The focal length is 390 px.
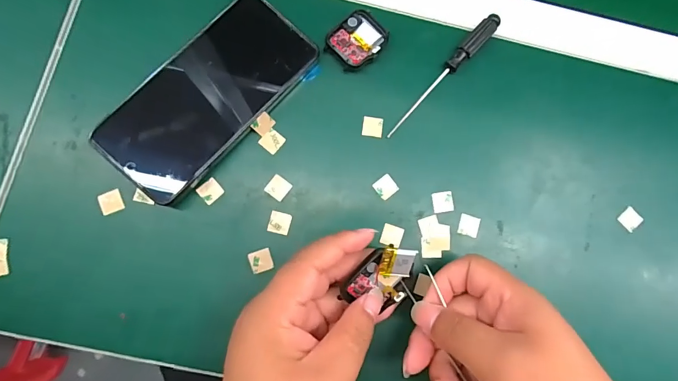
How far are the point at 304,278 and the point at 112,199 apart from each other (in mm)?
163

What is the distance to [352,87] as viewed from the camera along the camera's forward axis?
0.303 metres

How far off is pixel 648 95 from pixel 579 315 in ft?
0.641

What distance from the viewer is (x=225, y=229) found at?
29.7 cm

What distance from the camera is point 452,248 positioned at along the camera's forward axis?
0.957ft

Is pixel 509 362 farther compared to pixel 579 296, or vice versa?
pixel 579 296

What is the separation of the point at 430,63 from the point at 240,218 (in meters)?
0.191

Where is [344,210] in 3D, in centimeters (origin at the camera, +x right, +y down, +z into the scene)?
(0.5, 1.5, 29.6)

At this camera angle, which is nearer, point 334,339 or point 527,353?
point 527,353

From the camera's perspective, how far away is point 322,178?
29.8 centimetres

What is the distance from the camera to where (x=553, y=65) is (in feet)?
0.990

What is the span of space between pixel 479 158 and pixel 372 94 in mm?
99

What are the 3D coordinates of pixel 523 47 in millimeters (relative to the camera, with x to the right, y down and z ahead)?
(151, -117, 300)

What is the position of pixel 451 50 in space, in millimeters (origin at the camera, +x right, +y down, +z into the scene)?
(92, -113, 303)

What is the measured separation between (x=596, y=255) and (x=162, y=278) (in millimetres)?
330

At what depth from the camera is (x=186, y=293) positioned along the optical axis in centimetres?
29.7

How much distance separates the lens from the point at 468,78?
0.298 m

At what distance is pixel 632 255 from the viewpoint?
0.291m

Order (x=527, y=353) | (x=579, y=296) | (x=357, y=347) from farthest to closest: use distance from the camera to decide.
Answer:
(x=579, y=296)
(x=357, y=347)
(x=527, y=353)

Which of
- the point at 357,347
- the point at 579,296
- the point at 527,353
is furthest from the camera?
the point at 579,296

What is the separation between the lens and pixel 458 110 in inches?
11.78

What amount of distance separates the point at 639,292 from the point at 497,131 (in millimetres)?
167

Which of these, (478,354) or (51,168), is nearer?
(478,354)
